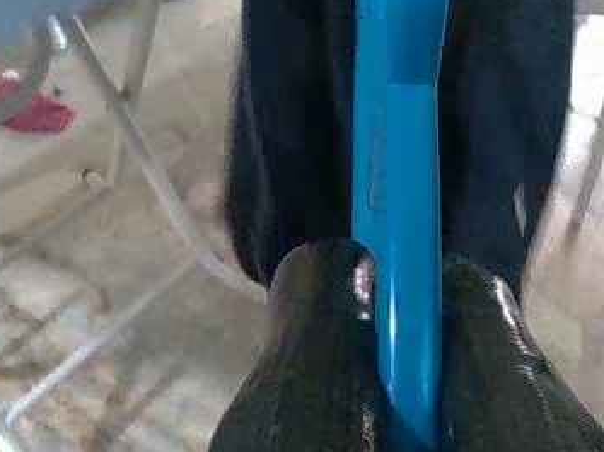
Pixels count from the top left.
Point (434,45) is at a depth of 7.9 cm.
Point (434,45) and point (562,333) sit about 101.0 cm from each other.
The distance from the camera to point (562,333) exceeds that to point (418,2) by 92.4 cm.
Between point (425,82) and point (601,263), the one lying at greater depth is point (601,263).
